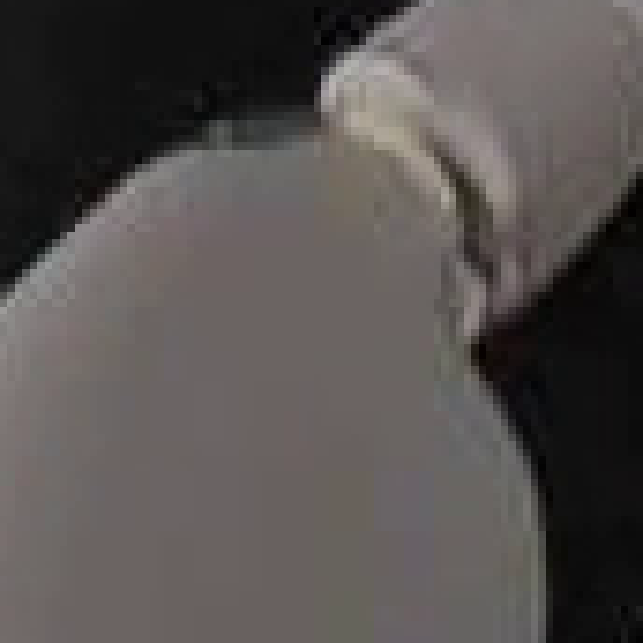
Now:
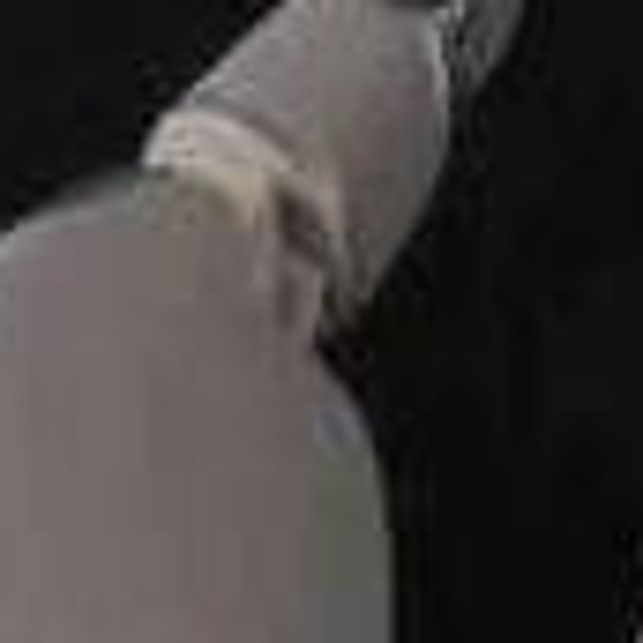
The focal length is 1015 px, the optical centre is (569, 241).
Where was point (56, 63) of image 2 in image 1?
out of view
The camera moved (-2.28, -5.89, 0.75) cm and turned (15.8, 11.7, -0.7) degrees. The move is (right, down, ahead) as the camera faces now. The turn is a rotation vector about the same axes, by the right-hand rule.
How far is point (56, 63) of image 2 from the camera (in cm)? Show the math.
In image 1: out of view, so can't triangulate
Depth ~ 105.1 cm
